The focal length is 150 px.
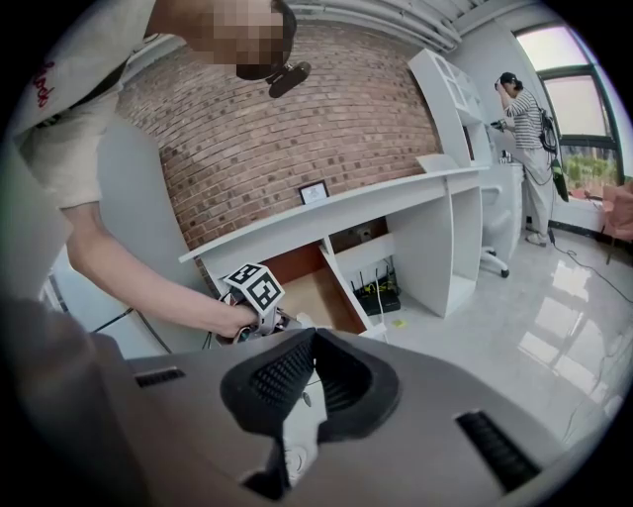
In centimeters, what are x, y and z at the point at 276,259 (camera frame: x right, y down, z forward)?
(-12.1, 1.6, 43.3)

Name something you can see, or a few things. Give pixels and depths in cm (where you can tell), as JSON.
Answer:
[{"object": "long white table", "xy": [396, 196], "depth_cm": 39.7}, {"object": "red brick wall", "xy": [297, 128], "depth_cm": 73.8}, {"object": "large bright window", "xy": [585, 88]}]

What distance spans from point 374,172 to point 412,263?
0.656 meters

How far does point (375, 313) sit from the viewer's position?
866 millimetres

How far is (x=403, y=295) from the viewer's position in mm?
902

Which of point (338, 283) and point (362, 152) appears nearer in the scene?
point (338, 283)

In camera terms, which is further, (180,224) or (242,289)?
(180,224)

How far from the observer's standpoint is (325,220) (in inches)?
14.39

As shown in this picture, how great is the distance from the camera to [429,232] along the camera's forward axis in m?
0.597

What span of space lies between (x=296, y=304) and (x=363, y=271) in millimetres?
668

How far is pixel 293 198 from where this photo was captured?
0.850m

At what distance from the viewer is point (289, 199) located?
0.846 m

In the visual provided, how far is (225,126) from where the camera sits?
633mm

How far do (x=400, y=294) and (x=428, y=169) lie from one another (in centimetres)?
89.7

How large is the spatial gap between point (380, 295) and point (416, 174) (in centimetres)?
101.3

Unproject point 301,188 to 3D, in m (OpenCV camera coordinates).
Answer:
(-0.086, -0.353, 0.761)

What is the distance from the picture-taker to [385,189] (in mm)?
378

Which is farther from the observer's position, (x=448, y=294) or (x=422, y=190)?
(x=448, y=294)
